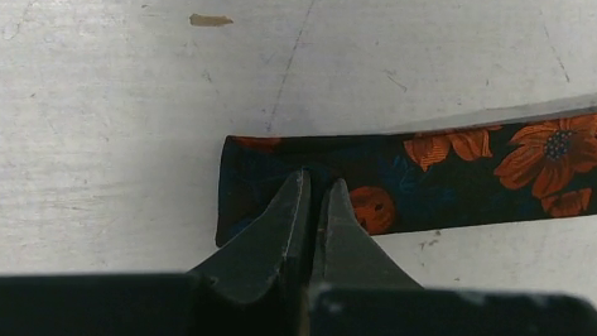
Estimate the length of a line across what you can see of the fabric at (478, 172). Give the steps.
True size ≈ 3.7 cm
Endpoints: (475, 128), (483, 223)
Size in pixels = √((483 - 475)² + (223 - 128)²) = 95 px
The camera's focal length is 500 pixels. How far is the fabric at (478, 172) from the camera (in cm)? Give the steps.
Depth = focal length · true size / size in pixels = 500 · 3.7 / 95 = 19.5 cm
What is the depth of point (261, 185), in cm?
16.0
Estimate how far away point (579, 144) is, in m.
0.187
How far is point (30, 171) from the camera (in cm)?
14.8
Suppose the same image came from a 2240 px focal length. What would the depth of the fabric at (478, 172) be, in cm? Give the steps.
Depth = focal length · true size / size in pixels = 2240 · 3.7 / 95 = 87.2 cm
